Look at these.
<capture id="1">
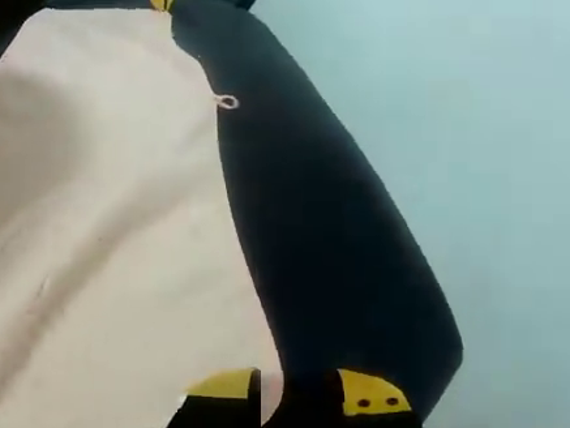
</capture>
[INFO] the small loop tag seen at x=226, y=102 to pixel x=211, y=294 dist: 27.3 centimeters
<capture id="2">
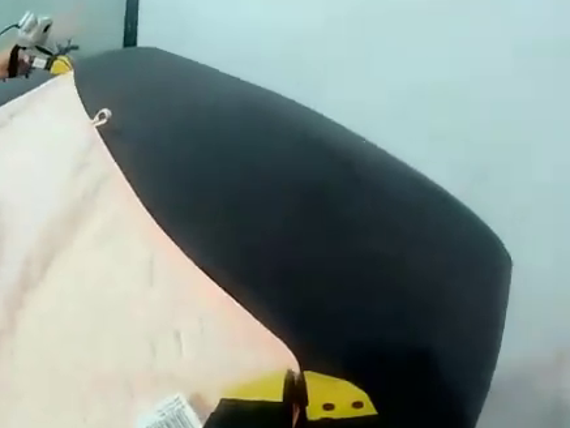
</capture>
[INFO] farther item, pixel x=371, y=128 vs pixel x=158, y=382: pixel x=371, y=128
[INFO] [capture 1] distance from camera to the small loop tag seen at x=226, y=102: 36.2 centimeters
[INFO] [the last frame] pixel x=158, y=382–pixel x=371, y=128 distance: 39.9 centimeters
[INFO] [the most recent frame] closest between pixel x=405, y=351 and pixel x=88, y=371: pixel x=88, y=371
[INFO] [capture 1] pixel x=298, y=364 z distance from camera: 20.1 centimeters
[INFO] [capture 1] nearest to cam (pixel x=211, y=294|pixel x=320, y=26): pixel x=211, y=294
